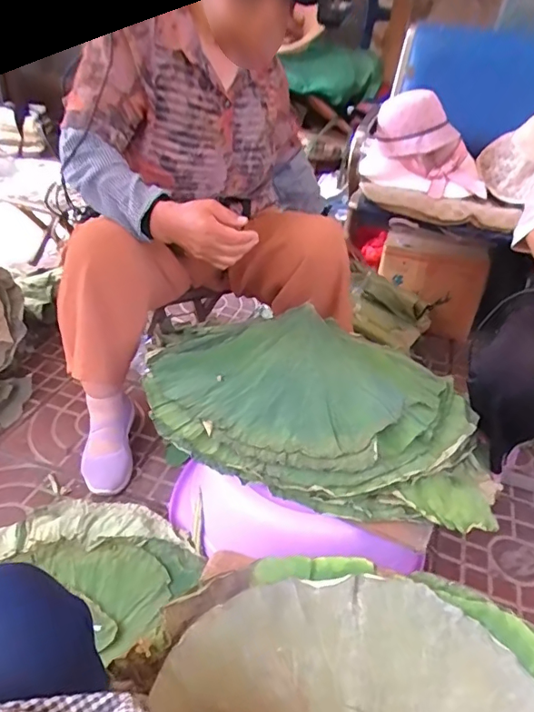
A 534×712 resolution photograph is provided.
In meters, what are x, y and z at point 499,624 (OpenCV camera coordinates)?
(0.249, 0.288, 0.544)

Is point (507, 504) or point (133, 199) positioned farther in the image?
point (507, 504)

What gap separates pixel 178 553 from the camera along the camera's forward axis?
86.1 cm

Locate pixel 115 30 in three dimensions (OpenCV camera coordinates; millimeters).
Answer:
(-280, -604, 942)

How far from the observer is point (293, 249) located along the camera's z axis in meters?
0.946

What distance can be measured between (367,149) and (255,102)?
0.606 metres

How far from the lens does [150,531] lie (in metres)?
0.906

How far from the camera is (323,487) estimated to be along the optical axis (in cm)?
73.8

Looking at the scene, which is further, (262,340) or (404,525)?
(262,340)

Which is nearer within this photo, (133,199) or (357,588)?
(357,588)

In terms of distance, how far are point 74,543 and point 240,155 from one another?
0.807 meters

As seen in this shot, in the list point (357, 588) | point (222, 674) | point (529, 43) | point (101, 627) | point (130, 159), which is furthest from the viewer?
point (529, 43)

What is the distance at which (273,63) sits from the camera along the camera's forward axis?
109.0 centimetres

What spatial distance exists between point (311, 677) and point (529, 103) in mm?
1900

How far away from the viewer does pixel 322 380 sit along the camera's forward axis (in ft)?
2.855

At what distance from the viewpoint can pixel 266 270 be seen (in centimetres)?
103.8

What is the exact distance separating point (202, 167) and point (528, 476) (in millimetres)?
981

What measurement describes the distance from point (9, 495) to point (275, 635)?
27.79 inches

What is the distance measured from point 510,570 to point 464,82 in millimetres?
1543

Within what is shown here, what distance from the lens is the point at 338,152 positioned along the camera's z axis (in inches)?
81.28

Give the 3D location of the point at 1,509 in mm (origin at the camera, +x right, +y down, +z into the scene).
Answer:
(-507, 292, 970)

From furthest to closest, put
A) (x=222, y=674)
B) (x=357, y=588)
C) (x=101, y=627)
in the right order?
(x=101, y=627) > (x=357, y=588) > (x=222, y=674)

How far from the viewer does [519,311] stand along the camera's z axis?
0.898 meters
